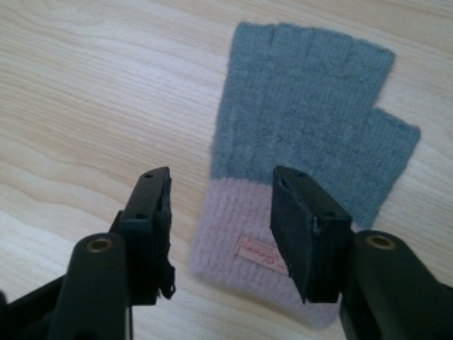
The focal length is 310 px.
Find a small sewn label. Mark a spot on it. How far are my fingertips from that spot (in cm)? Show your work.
Where the fingertips would meet: pixel (220, 193), depth ~ 11.2 cm
Small sewn label: pixel (254, 251), depth ~ 15.6 cm
Ahead = object depth - fingertip depth = 15.6 - 11.2 = 4.4 cm
Right of the fingertips ~ 2.1 cm
Down from the fingertips ~ 3.3 cm
Distance = sqrt(ahead**2 + right**2 + down**2) = sqrt(4.4**2 + 2.1**2 + 3.3**2) = 5.9 cm
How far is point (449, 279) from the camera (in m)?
0.153
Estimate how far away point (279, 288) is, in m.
0.150
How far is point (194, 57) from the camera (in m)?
0.195
